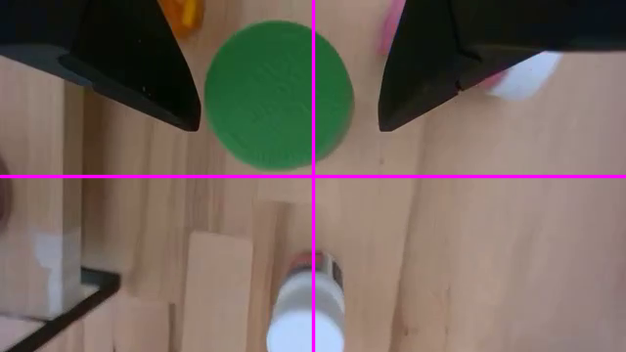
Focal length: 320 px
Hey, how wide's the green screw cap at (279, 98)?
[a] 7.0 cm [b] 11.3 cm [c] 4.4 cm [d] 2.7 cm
c
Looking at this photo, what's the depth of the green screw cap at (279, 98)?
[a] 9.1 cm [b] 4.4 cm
a
